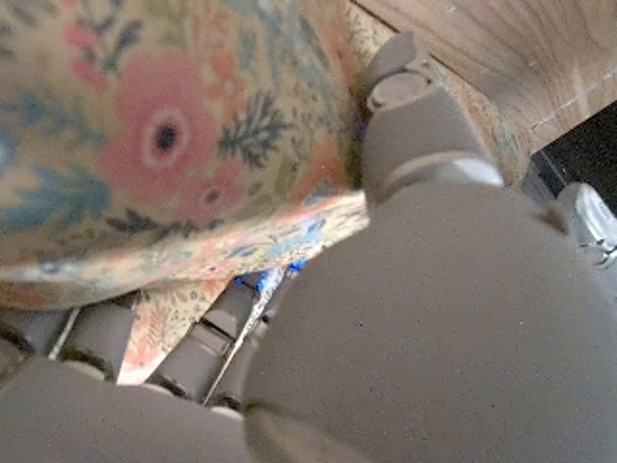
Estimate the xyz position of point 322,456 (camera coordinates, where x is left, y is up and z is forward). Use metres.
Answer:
(-0.002, -0.025, 0.050)

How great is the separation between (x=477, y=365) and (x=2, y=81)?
0.227 ft

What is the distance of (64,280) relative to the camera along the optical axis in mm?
79

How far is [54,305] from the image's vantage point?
0.297 feet

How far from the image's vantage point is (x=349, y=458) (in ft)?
0.163

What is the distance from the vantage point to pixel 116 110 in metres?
0.066

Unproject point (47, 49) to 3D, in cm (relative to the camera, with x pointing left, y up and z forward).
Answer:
(3.6, 2.3, 5.5)

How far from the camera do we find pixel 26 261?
0.068 meters

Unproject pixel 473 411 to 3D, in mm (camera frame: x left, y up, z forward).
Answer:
(-18, -19, 52)

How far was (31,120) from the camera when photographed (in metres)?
0.058

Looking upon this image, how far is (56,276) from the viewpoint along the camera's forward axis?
3.02 inches

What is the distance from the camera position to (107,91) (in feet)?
0.207

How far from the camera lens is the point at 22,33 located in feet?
0.171
